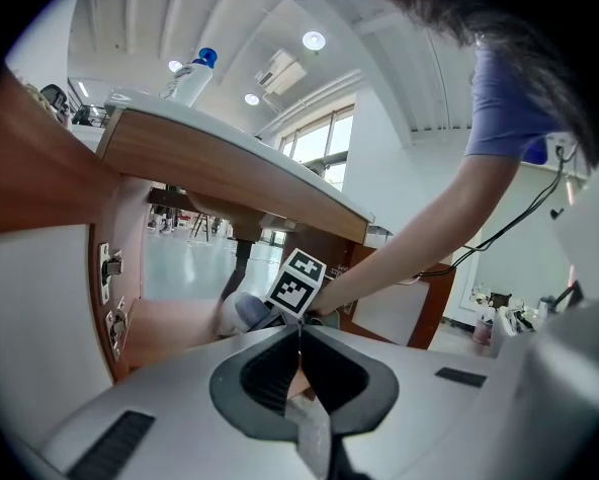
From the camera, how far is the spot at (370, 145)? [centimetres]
Approximately 264.7 centimetres
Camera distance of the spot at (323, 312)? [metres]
Approximately 0.255 metres
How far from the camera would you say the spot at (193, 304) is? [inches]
Approximately 13.2 inches
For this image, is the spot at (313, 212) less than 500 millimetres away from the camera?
Yes
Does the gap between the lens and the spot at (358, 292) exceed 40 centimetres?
No
